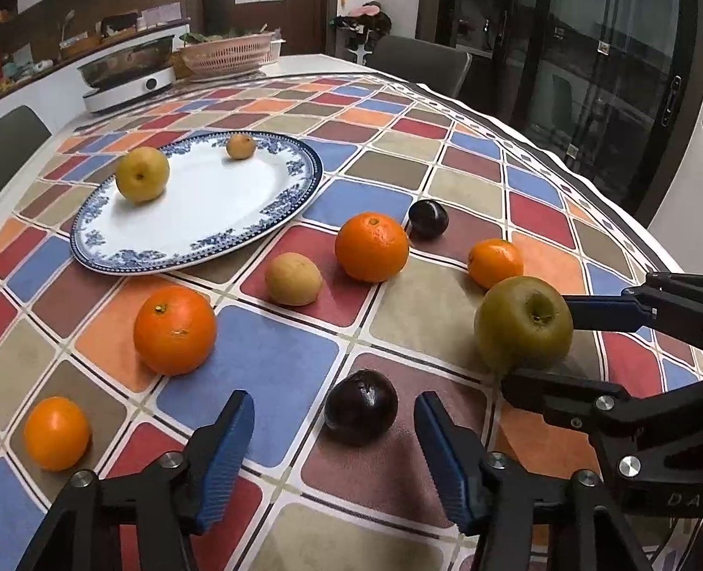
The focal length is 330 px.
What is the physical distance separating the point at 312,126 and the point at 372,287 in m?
0.27

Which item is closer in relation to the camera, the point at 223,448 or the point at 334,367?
the point at 223,448

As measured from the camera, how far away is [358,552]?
0.297 ft

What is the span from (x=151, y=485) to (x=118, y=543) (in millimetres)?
24

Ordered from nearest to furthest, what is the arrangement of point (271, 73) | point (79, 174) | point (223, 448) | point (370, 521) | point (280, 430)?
point (223, 448), point (370, 521), point (280, 430), point (79, 174), point (271, 73)

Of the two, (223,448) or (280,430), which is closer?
(223,448)

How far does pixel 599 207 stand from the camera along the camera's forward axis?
0.32 meters

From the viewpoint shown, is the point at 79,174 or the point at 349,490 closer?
the point at 349,490

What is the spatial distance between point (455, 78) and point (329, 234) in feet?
2.12

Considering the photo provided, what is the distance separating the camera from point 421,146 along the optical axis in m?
0.34

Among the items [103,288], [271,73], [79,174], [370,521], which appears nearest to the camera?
[370,521]

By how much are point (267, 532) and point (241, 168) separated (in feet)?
0.90

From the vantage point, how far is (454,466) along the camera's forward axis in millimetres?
74

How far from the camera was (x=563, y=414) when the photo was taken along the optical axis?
9.2cm

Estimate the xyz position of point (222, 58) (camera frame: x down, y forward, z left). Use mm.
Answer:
(-520, 564, 277)

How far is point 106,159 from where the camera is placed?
1.044 feet

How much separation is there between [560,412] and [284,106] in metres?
0.49

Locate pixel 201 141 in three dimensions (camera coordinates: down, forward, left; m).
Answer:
(-0.157, 0.300, 0.156)

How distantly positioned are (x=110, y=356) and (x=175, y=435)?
63 mm

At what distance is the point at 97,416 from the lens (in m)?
0.11

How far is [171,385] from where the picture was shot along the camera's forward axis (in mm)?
131

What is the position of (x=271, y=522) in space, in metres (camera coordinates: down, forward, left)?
(0.088, 0.096, 0.029)

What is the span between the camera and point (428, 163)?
12.15 inches
